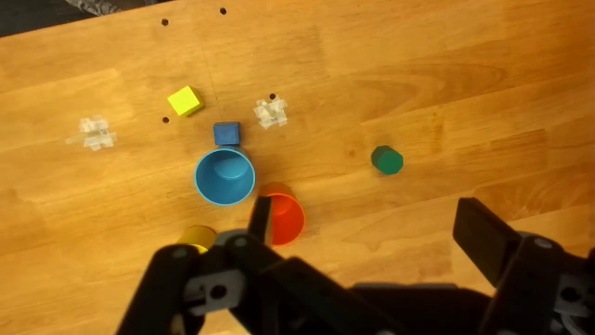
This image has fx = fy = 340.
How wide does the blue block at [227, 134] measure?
Around 3.7cm.
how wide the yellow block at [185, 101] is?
Around 3.9cm.
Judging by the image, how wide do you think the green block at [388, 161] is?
Around 5.0cm.
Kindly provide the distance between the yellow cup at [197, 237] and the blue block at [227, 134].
Around 15.5cm.
